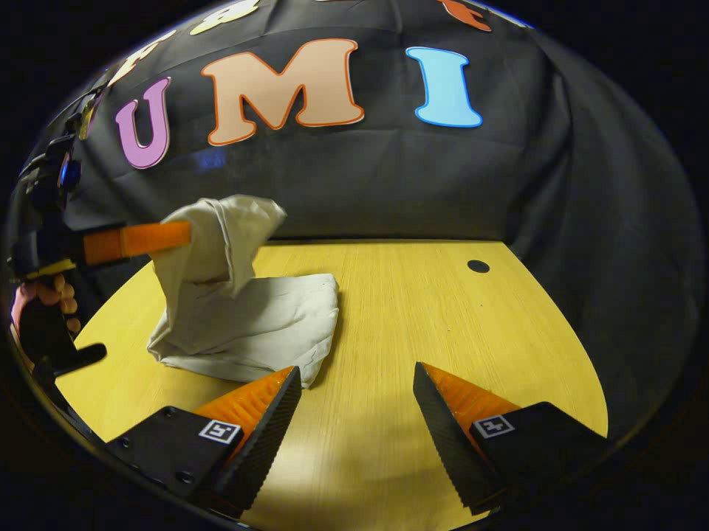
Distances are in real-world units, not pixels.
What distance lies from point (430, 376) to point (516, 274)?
488 mm

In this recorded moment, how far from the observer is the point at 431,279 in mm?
480

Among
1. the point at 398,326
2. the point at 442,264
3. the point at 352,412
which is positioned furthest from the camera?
the point at 442,264

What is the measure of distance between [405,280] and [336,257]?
0.197m

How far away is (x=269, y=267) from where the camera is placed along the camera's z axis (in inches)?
22.63

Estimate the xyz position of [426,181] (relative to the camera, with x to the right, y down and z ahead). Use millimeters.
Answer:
(172, -230, 515)

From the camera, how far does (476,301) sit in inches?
16.03

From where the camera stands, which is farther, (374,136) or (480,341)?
(374,136)

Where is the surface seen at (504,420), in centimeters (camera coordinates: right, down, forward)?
(6.2, 7.1, 6.1)

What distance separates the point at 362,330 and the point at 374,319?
0.034m

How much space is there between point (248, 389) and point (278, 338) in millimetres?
218

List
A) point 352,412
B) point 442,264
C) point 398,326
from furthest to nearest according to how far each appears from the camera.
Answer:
point 442,264
point 398,326
point 352,412

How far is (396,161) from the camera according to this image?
49.3 cm

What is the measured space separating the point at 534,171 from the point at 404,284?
514mm

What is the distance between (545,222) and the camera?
517 mm

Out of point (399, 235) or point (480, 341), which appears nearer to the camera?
point (480, 341)

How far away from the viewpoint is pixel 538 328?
0.322 meters

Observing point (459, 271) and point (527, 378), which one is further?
point (459, 271)

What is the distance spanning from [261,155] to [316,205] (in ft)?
0.679

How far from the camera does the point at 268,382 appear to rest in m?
0.116

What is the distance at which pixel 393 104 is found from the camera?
403 millimetres

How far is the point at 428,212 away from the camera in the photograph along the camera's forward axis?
573 millimetres

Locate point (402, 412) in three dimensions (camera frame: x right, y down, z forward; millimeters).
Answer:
(60, 206, 235)
